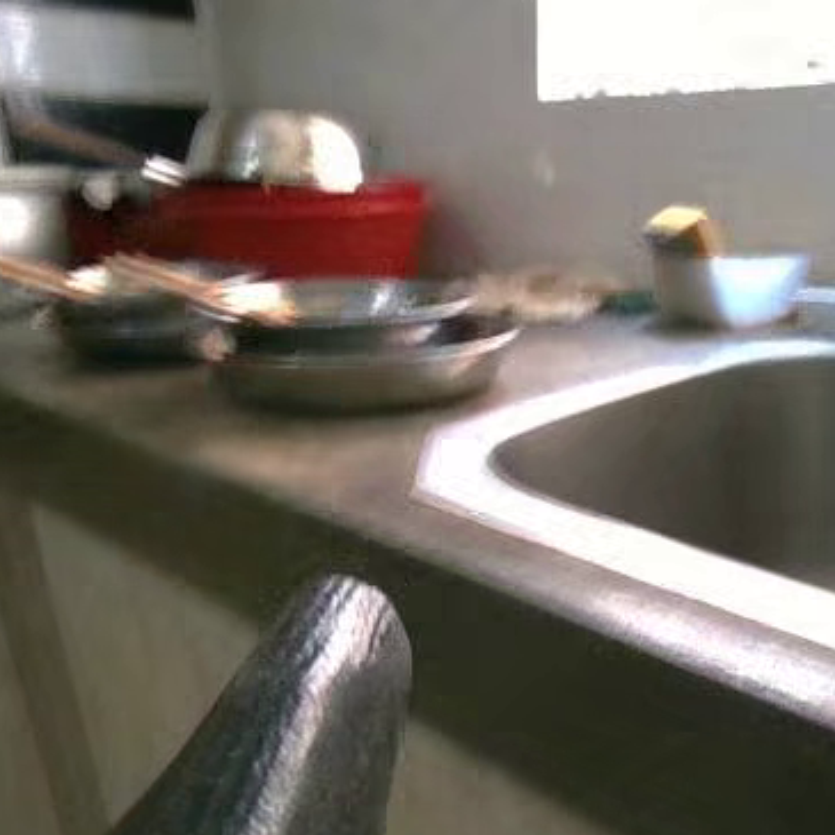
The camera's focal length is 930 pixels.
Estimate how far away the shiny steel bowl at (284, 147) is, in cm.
88.6
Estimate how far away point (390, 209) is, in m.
0.878
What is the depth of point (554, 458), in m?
0.486
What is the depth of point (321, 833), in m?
0.067
